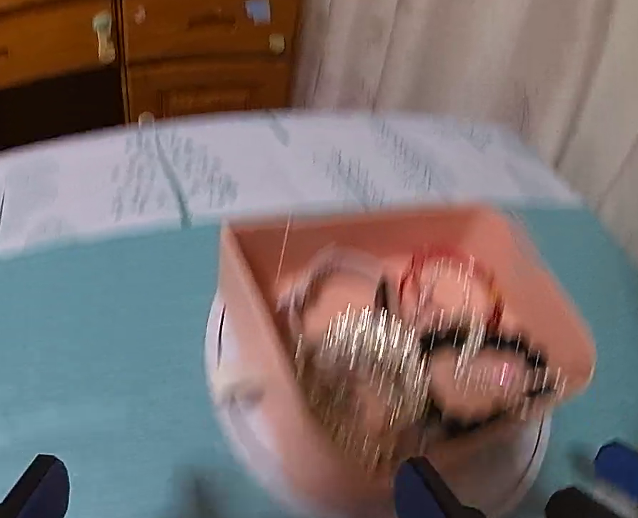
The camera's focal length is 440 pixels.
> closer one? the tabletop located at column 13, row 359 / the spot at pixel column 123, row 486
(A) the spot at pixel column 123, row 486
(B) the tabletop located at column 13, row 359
A
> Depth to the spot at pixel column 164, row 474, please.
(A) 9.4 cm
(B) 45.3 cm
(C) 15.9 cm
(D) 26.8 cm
C
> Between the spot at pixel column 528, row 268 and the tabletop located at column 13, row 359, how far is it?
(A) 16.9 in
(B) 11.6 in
B
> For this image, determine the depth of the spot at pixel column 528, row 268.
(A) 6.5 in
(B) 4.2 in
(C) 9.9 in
C
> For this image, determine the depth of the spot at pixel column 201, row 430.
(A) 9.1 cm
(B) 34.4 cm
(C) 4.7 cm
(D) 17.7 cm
D
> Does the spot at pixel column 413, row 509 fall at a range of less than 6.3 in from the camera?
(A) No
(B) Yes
B
